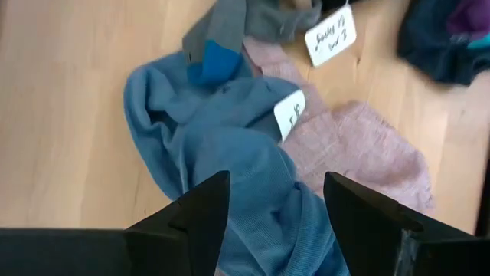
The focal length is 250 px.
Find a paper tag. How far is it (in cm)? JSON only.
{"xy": [331, 37], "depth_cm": 22.9}
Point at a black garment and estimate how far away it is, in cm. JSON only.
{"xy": [436, 52], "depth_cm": 22.7}
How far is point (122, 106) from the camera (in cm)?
23.2
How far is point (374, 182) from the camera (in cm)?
23.8
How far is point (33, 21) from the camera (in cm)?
22.7
